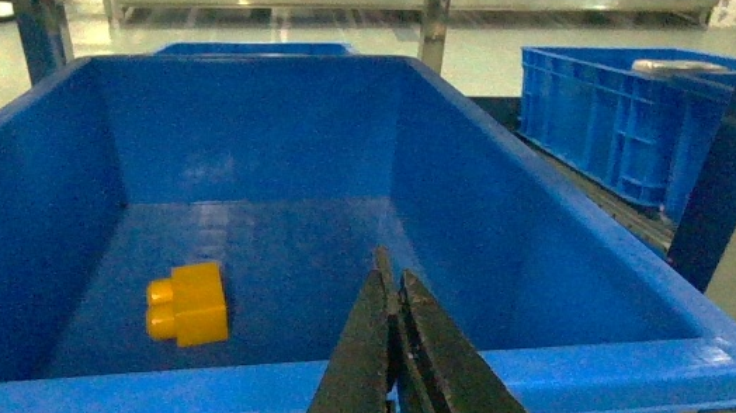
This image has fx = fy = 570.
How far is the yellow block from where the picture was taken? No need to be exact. about 42 centimeters
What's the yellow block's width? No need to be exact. about 6 centimeters
